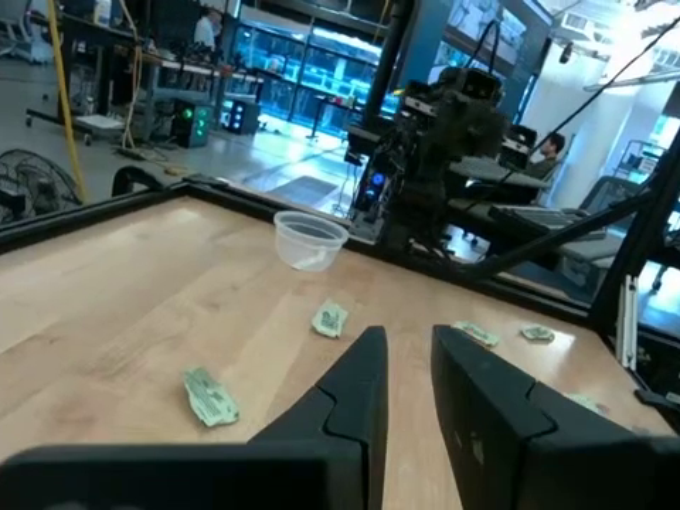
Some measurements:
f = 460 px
Q1. I need the actual distance from the point at (234, 214) to the point at (125, 38), not the on-screen one.
a) 384 centimeters b) 821 centimeters c) 1753 centimeters
A1. a

Q2. Compare the point at (510, 259) with the point at (125, 38): which one is closer to the camera?
a) the point at (510, 259) b) the point at (125, 38)
A2. a

Q3. How much distance separates the camera from the point at (234, 214)?
a) 78 centimeters b) 144 centimeters
A3. a

Q4. The point at (139, 397) is how far from the camera?
a) 33 centimeters b) 53 centimeters
A4. a

